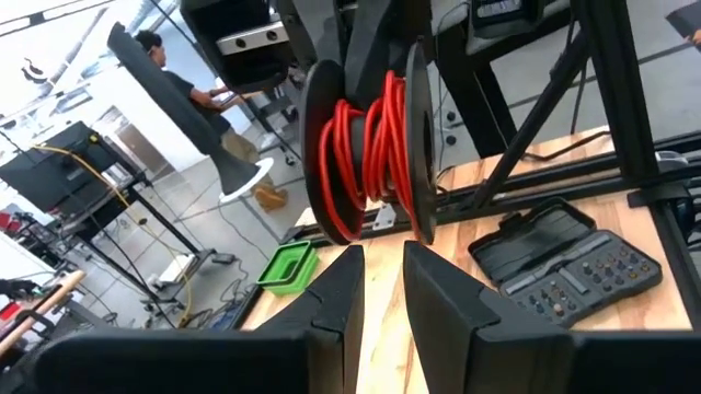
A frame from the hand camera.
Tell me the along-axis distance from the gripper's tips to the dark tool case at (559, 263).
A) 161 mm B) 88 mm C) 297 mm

C

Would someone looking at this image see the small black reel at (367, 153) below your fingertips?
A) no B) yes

A

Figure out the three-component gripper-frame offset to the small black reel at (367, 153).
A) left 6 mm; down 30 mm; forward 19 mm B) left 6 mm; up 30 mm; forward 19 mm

B

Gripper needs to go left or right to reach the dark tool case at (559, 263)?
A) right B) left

A

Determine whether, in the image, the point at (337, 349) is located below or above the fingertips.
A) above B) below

B

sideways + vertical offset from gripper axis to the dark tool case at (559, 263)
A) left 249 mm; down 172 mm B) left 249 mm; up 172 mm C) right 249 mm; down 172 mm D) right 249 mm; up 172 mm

C

